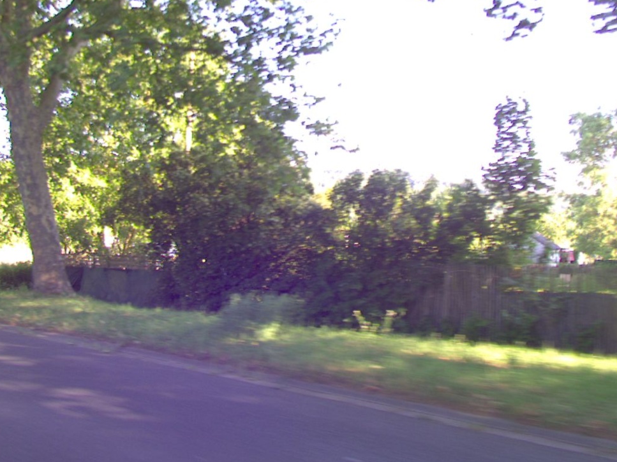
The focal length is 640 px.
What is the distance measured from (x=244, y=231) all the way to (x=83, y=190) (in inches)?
409

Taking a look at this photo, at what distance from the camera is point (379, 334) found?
585 inches

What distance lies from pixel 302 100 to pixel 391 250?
169 inches

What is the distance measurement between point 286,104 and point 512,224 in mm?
6027

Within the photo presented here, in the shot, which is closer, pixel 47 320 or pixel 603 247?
pixel 47 320

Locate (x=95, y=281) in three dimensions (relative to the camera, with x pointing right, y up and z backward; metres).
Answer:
(-8.19, -1.88, -24.21)

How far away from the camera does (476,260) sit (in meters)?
14.7

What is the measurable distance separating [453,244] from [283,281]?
4456 mm

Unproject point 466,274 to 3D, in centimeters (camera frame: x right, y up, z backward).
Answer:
(357, -95, -1451)

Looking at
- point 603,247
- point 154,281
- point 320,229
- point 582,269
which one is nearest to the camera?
point 582,269

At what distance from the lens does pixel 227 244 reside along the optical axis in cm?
1661

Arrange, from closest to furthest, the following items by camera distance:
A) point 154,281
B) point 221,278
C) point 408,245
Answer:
point 408,245 → point 221,278 → point 154,281

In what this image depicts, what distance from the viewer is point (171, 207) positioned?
706 inches

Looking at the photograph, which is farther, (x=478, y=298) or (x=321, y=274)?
(x=321, y=274)

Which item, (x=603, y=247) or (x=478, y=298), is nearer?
(x=478, y=298)

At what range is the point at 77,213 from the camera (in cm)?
2272

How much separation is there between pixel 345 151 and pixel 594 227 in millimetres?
30164

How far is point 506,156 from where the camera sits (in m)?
14.7

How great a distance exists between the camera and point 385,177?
1543 centimetres

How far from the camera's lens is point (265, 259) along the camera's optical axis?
1686cm

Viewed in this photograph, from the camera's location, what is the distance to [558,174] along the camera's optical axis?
48.4ft

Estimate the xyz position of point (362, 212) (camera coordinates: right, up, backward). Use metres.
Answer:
(1.36, 0.45, -16.22)

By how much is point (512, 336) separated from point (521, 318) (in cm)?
44
